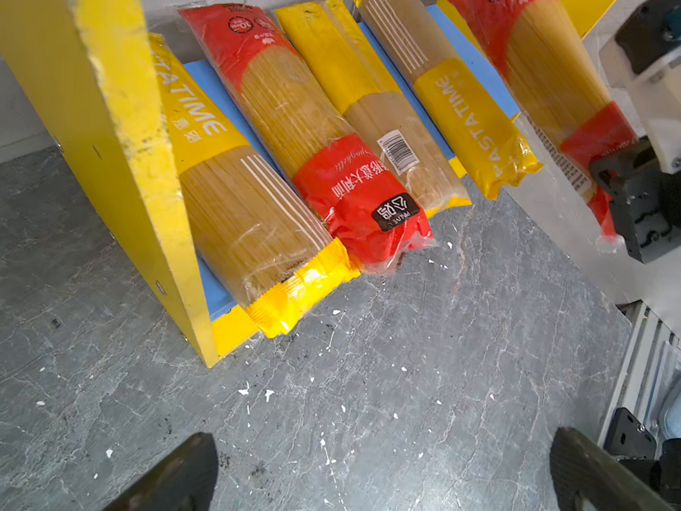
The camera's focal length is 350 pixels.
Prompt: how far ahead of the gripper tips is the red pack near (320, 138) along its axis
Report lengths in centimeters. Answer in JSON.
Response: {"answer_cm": 23.0}

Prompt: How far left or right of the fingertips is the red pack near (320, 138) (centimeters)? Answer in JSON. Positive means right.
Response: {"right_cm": -5.0}

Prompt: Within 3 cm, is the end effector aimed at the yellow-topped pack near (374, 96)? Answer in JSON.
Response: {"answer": false}

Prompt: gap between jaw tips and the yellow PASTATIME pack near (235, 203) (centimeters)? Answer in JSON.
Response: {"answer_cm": 19.7}

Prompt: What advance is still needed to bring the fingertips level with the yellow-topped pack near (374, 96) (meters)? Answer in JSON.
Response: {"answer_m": 0.306}

